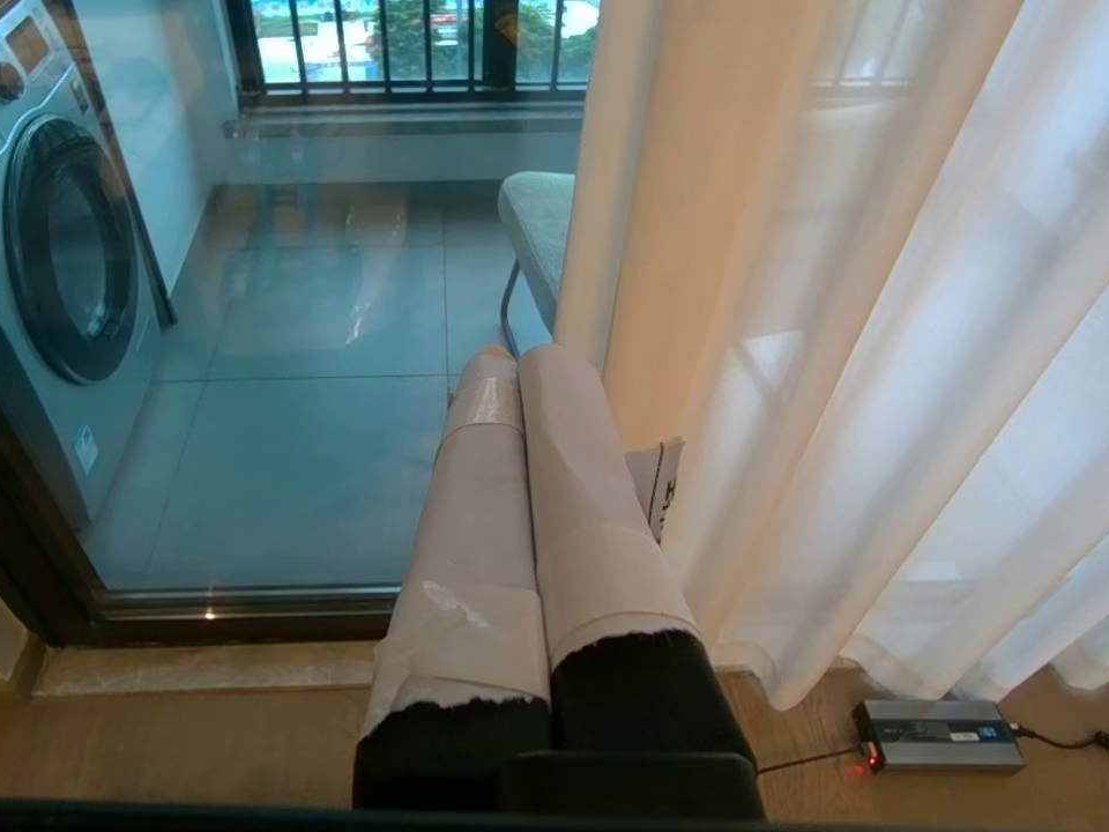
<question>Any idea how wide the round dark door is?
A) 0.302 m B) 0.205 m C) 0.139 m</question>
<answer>C</answer>
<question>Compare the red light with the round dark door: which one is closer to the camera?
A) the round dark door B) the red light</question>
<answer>A</answer>
